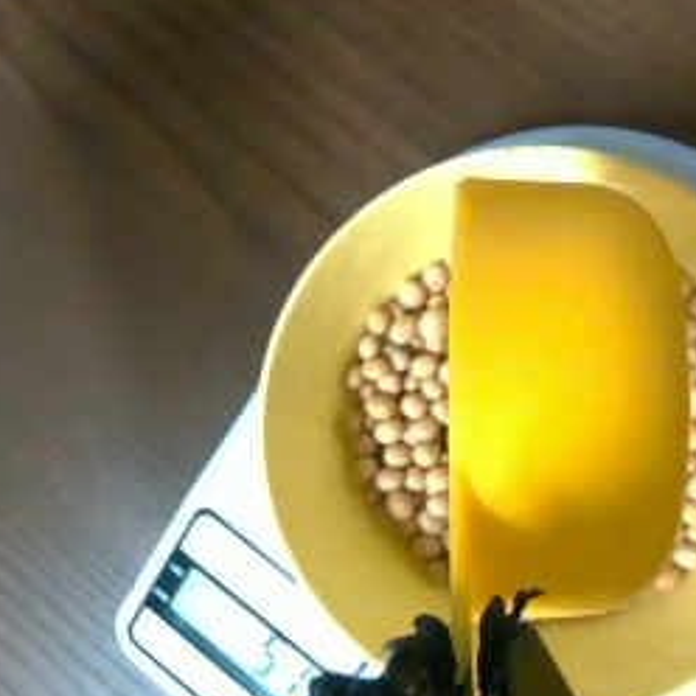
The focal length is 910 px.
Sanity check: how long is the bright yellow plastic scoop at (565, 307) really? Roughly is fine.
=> About 6 centimetres.
